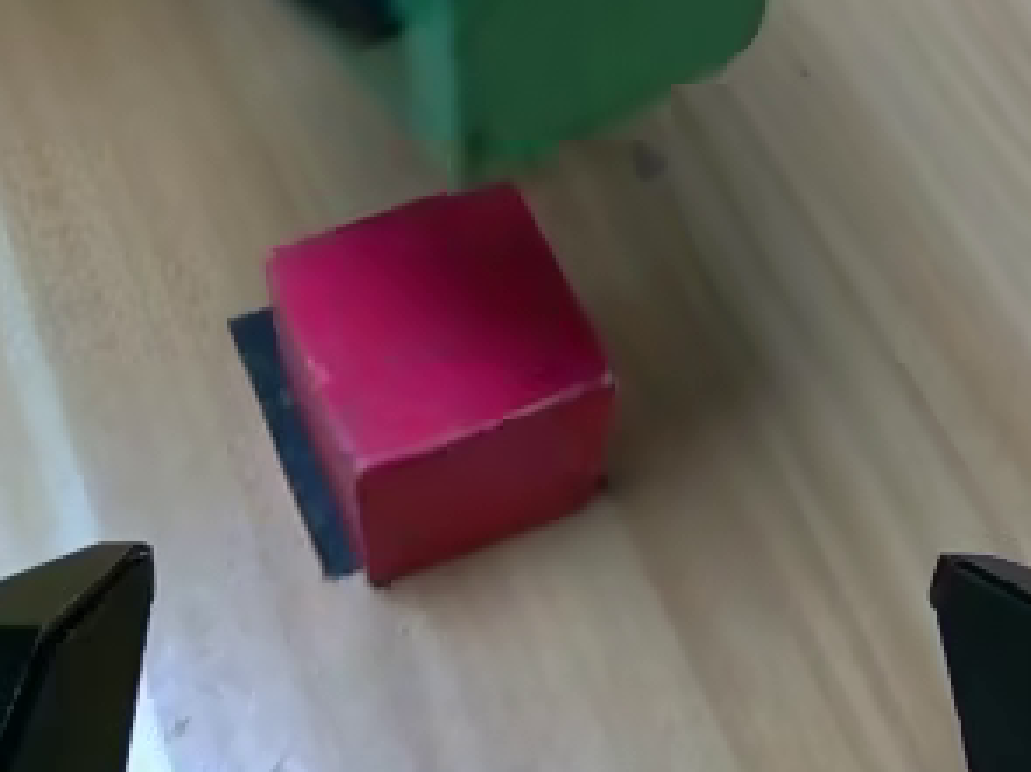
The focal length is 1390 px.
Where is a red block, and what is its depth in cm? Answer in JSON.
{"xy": [442, 354], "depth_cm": 19.5}
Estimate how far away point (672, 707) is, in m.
0.211
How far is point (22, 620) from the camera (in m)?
0.102
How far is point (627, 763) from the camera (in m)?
0.207
